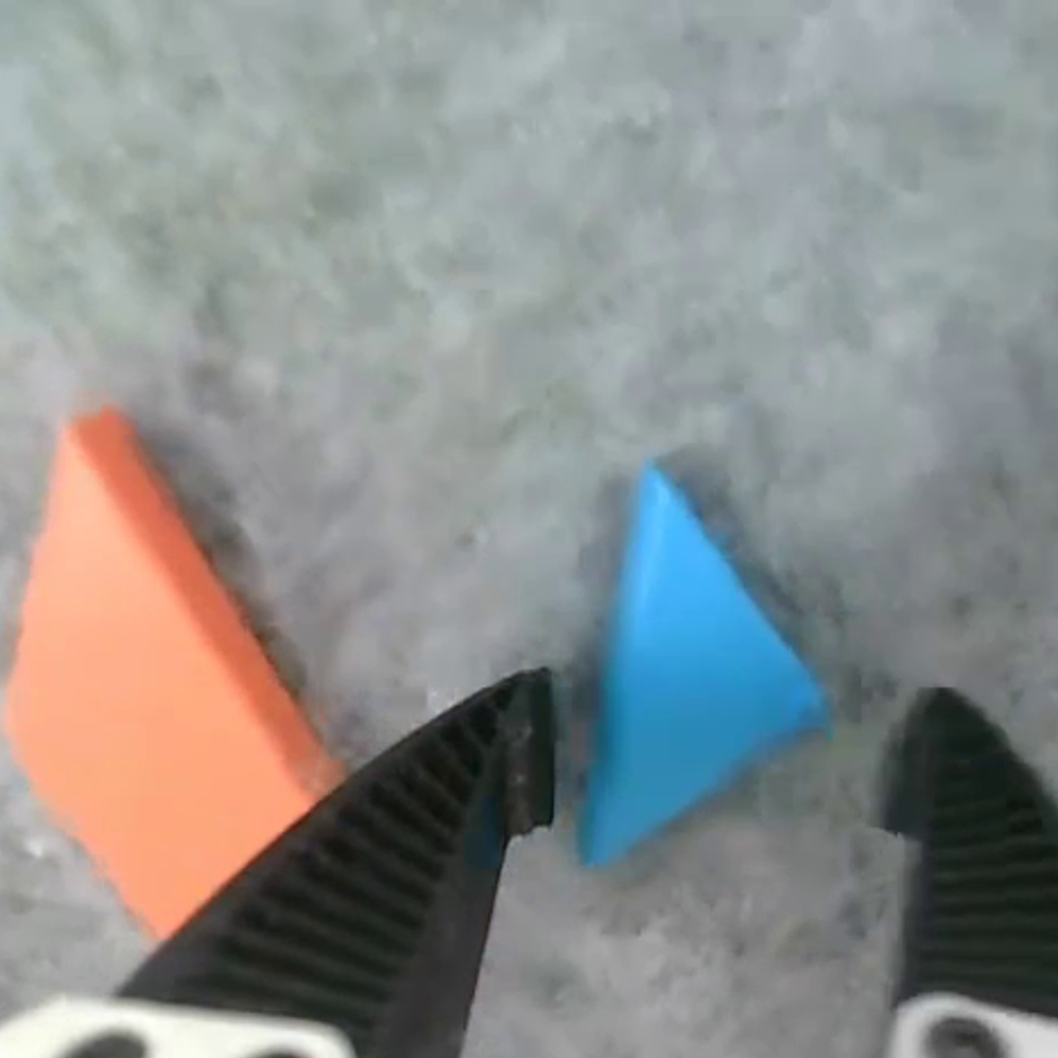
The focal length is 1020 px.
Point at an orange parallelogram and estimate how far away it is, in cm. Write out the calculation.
Location: (136, 681)
Opposite edges: (13, 743), (238, 605)
Size in the image = sqrt((238 - 13)^2 + (743 - 605)^2) = 264 px
Real size ≈ 3.0 cm
Depth = focal length * real size / size in the image = 1020 * 3.0 / 264 = 11.6 cm
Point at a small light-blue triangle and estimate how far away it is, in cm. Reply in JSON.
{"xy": [677, 663], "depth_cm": 12.3}
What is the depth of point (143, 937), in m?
0.129
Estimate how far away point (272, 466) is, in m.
0.111
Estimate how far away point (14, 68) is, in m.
0.096
